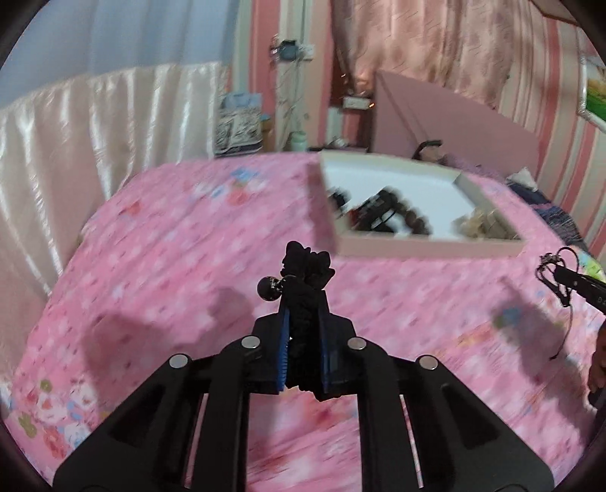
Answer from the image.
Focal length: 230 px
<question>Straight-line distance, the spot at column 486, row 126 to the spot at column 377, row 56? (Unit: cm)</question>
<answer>95.7 centimeters</answer>
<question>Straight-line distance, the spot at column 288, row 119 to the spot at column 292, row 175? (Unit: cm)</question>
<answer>95.9 centimeters</answer>
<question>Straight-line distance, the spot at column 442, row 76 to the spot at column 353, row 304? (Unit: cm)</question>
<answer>158.8 centimeters</answer>
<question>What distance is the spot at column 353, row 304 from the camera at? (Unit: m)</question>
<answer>I'd say 0.205 meters.</answer>
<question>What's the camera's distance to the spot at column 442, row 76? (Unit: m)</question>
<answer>About 1.001 meters.</answer>
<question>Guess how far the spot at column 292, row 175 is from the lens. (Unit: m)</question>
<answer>0.388 meters.</answer>
